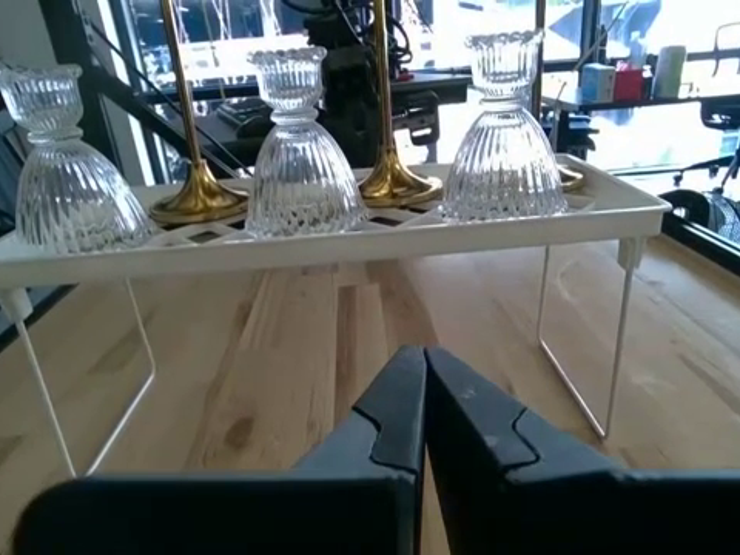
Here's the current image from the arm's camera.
<question>I want to know how far pixel (19, 225) is from the camera. Say it as you would aloud.</question>
<answer>Twenty-six centimetres.</answer>
<question>At what distance from the camera does pixel (685, 198) appear? Say it as you would aloud.</question>
<answer>Sixty-four centimetres.</answer>
<question>Looking at this photo, what's the depth of pixel (669, 269)? Say it as you would aloud.</question>
<answer>Fifty-two centimetres.</answer>
<question>What's the camera depth reading for pixel (376, 100)? Say it as you would aloud.</question>
<answer>Fifty-three centimetres.</answer>
<question>What's the camera depth reading for pixel (662, 457)? Say it as you would aloud.</question>
<answer>Twenty-nine centimetres.</answer>
